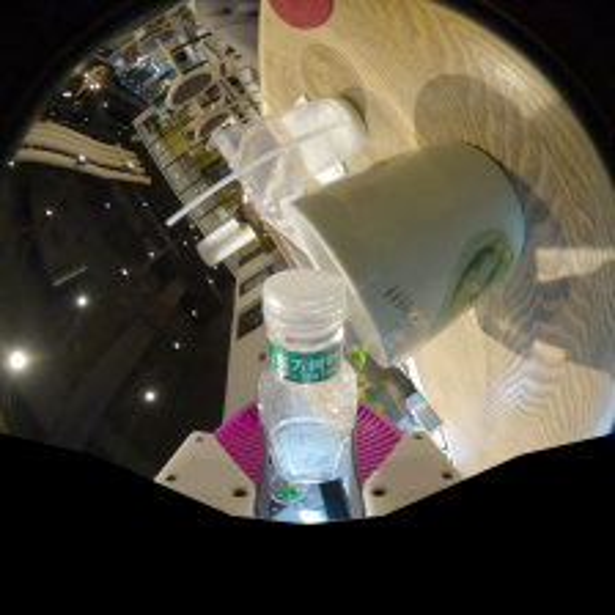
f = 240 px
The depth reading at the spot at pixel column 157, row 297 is 3.50 m.
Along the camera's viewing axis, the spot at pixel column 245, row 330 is 4.03 m out.
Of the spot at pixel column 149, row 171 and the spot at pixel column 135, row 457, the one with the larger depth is the spot at pixel column 149, row 171.
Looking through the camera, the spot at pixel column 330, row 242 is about 0.08 m away.
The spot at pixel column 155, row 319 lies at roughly 3.28 m from the camera.
